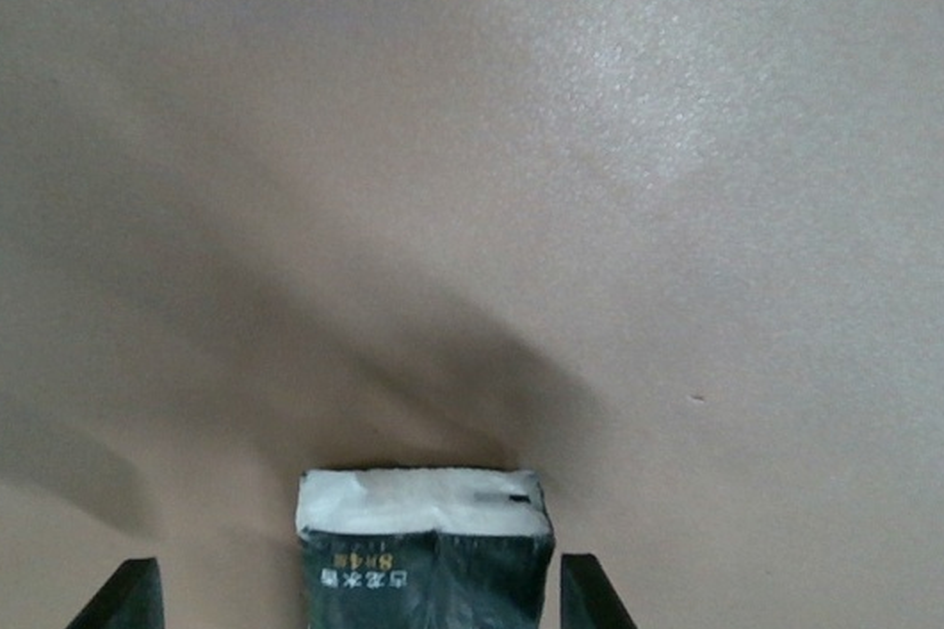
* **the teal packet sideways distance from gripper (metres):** right 0.014
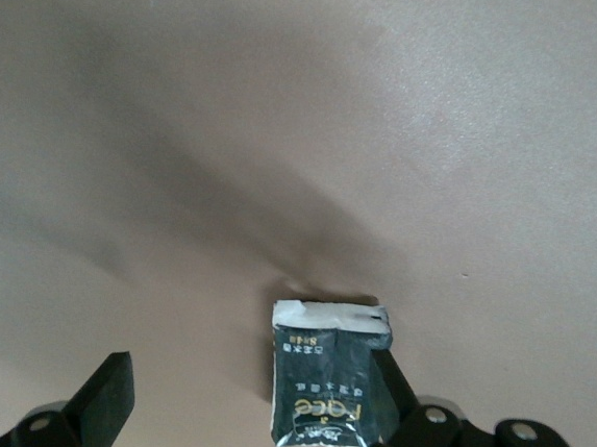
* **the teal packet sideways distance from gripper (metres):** right 0.035
